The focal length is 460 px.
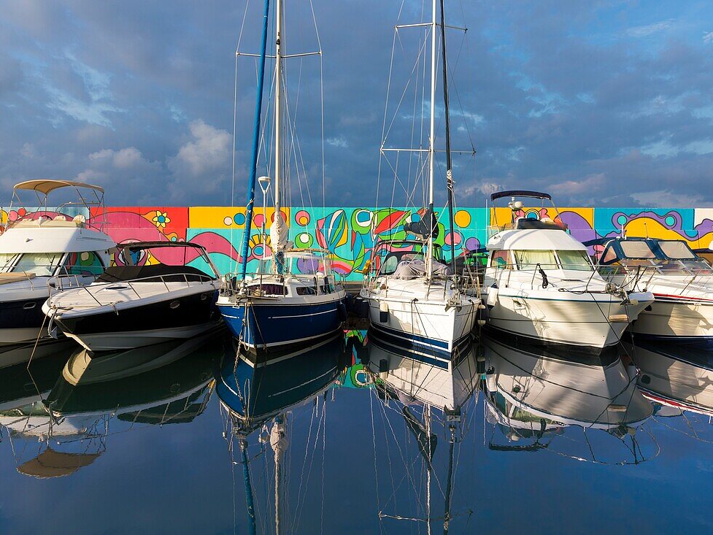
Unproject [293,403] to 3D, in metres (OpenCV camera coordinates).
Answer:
(-1.06, 2.27, 7.68)

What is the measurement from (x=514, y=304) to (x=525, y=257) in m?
1.90

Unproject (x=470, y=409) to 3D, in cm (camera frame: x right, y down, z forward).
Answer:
(184, 229, 745)

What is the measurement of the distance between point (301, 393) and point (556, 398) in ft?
14.4

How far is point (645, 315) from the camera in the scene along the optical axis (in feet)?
41.0

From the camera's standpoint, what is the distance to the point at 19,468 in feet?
17.9

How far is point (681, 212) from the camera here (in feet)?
74.2

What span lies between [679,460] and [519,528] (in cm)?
281

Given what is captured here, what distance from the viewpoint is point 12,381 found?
8690 millimetres

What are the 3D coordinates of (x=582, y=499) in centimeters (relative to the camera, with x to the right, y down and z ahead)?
(238, 245, 487)

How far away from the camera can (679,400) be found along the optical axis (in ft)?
25.6

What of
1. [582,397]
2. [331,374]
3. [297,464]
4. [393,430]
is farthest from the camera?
[331,374]

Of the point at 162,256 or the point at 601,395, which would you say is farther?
the point at 162,256

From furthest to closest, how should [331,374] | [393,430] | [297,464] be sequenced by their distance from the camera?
[331,374] → [393,430] → [297,464]

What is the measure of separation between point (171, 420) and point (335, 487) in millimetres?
3221

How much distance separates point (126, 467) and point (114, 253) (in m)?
10.3

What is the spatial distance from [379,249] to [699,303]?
30.8ft

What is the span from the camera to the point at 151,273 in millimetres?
11744

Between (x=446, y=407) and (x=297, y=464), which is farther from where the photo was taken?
(x=446, y=407)

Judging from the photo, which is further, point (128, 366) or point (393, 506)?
point (128, 366)

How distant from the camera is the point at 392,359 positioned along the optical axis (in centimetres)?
1083

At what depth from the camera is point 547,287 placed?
11167 millimetres

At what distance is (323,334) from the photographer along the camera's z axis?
12229 mm
